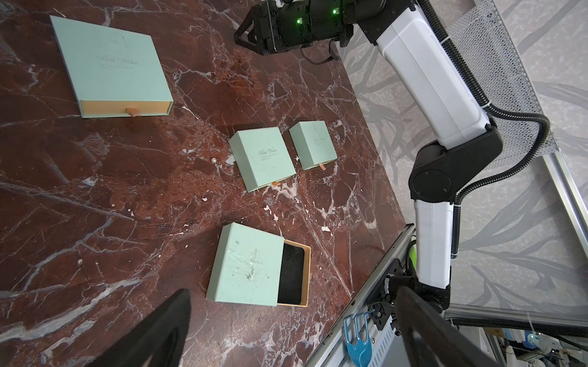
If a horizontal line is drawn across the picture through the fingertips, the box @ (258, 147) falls above it.
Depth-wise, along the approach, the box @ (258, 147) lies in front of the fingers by 272 millimeters.
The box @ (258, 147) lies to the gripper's left.
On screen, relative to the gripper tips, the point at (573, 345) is lower.
